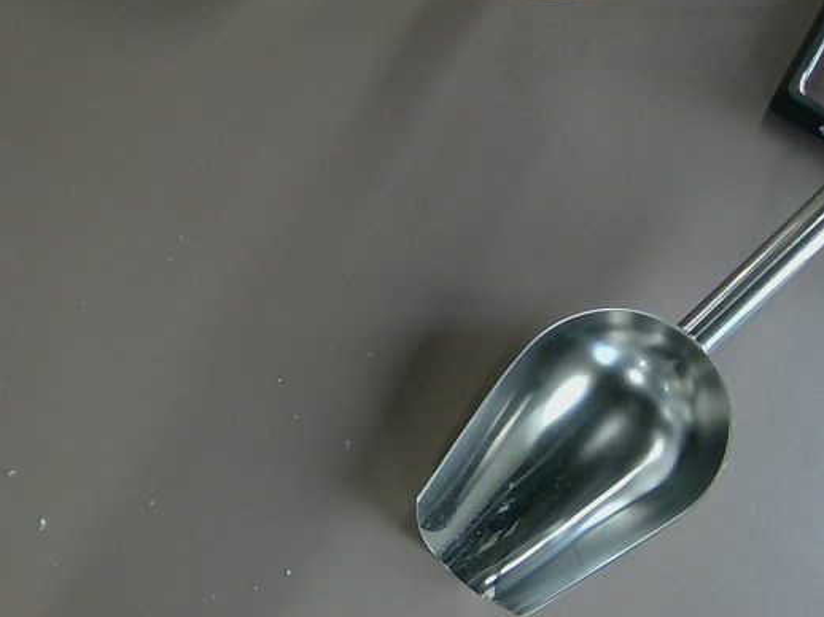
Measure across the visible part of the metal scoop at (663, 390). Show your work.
True span ~ 8.2 cm
Opposite edges: (585, 311), (724, 451)
Apparent span = sqrt((724 - 585)**2 + (451 - 311)**2) = 197 px
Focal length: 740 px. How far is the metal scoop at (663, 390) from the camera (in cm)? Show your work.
Depth = focal length * true span / apparent span = 740 * 8.2 / 197 = 30.8 cm
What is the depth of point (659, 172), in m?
0.366
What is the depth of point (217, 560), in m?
0.334
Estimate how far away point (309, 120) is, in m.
0.361
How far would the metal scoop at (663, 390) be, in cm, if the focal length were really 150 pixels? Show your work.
Depth = focal length * true span / apparent span = 150 * 8.2 / 197 = 6.2 cm
